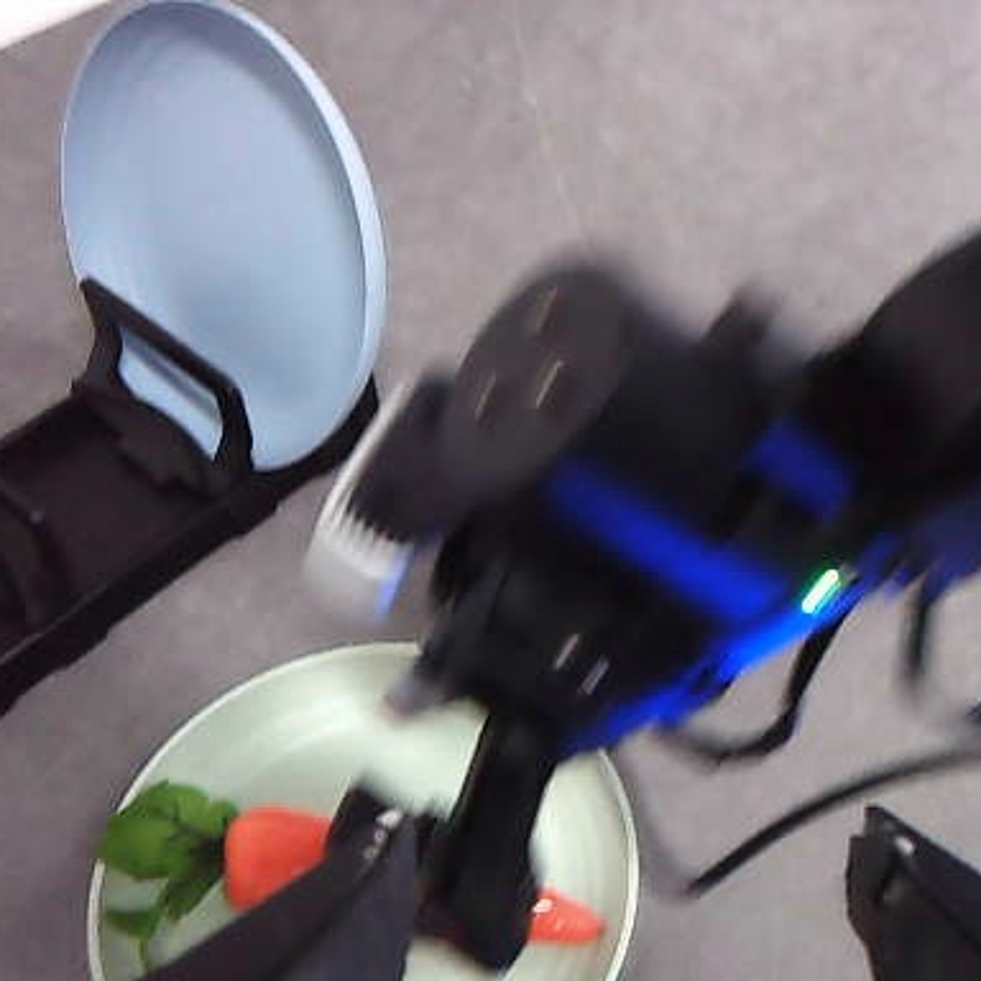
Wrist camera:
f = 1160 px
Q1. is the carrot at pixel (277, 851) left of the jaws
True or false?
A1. True.

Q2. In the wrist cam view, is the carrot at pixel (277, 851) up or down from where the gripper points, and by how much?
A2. Down: 162 millimeters.

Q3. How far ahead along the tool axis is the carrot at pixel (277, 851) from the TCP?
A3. 258 millimeters.

